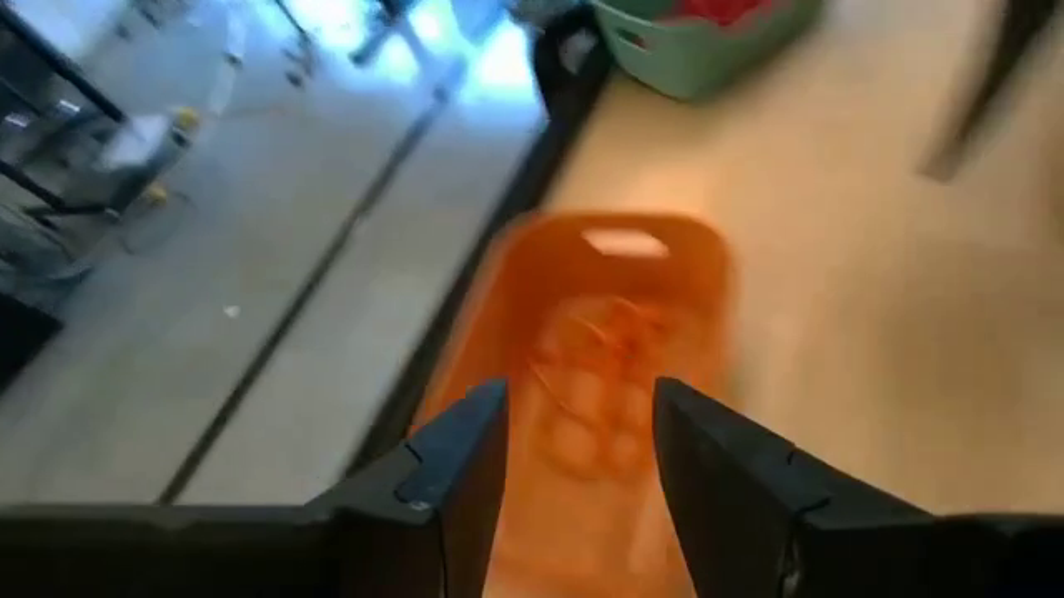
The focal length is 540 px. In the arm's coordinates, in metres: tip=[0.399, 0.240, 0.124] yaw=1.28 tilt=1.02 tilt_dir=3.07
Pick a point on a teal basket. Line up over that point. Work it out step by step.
Teal basket: pixel (685, 55)
Going straight down, the gripper lands at: (679, 540)
Offset right in the picture ≈ 0.049 m
Offset up in the picture ≈ 0.257 m
Picture right, in the arm's axes = (cos(yaw), sin(yaw)) = (cos(1.28), sin(1.28)) = (0.287, 0.958)
Picture up, in the arm's axes = (-sin(yaw), cos(yaw)) = (-0.958, 0.287)
Move = offset right · picture right + offset up · picture up = 0.049 · (0.287, 0.958) + 0.257 · (-0.958, 0.287) = (-0.232, 0.121) m
Goal = tip + move = (0.399, 0.240) + (-0.232, 0.121) = (0.167, 0.361) m
Length of the move = √((-0.232)² + 0.121²) = 0.262 m
Lined up before the move (within 0.02 m)? 0.262 ≥ 0.02, so no
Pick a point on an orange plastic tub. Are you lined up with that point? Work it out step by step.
Orange plastic tub: pixel (592, 314)
Going straight down, the gripper lands at: (679, 540)
Offset right in the picture ≈ -0.023 m
Offset up in the picture ≈ 0.101 m
Picture right, in the arm's axes = (cos(yaw), sin(yaw)) = (cos(1.28), sin(1.28)) = (0.287, 0.958)
Picture up, in the arm's axes = (-sin(yaw), cos(yaw)) = (-0.958, 0.287)
Move = offset right · picture right + offset up · picture up = -0.023 · (0.287, 0.958) + 0.101 · (-0.958, 0.287) = (-0.103, 0.007) m
Goal = tip + move = (0.399, 0.240) + (-0.103, 0.007) = (0.296, 0.247) m
Length of the move = √((-0.103)² + 0.007²) = 0.103 m
Lined up (within 0.02 m)? 0.103 ≥ 0.02, so no
